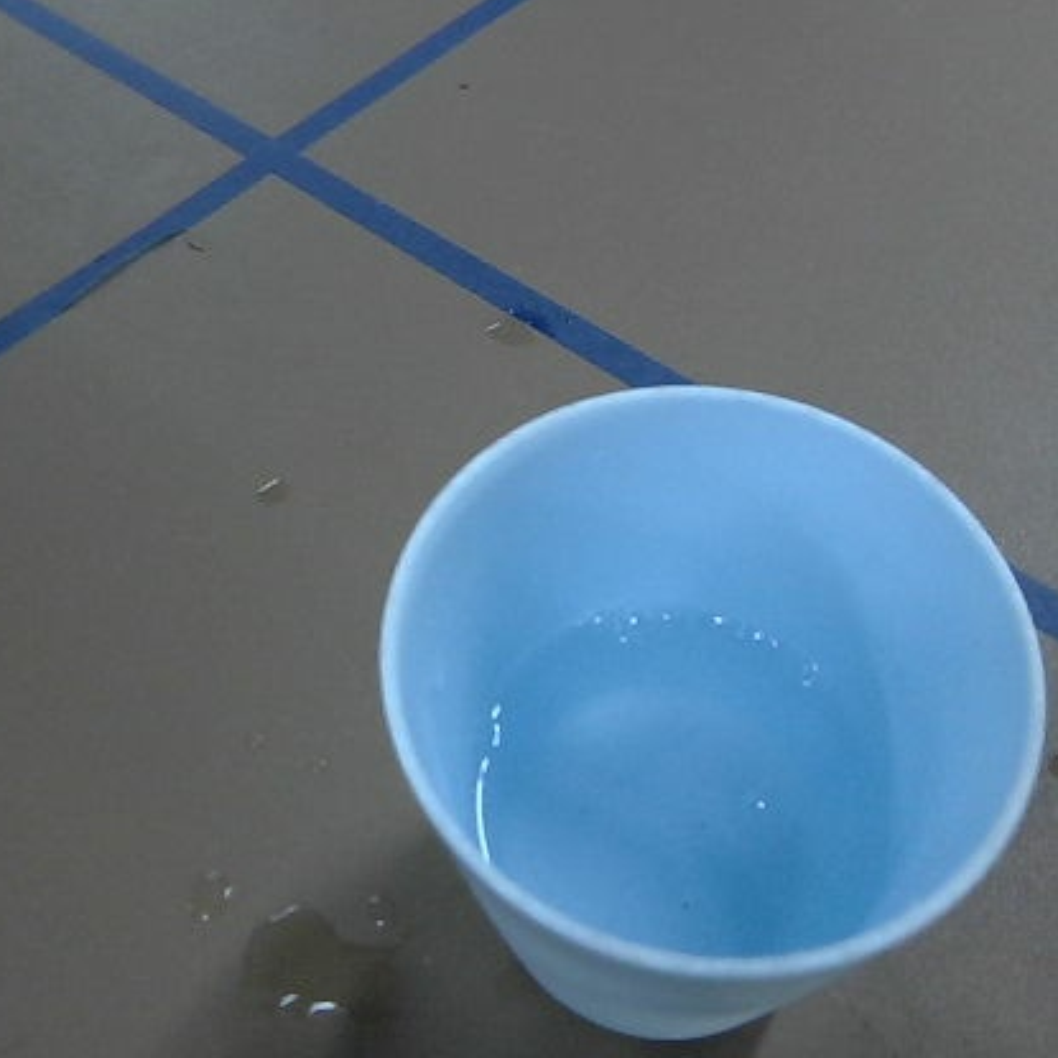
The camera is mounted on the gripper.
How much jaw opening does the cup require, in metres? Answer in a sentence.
I'd say 0.076 m.

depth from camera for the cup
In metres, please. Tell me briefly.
0.202 m or so.

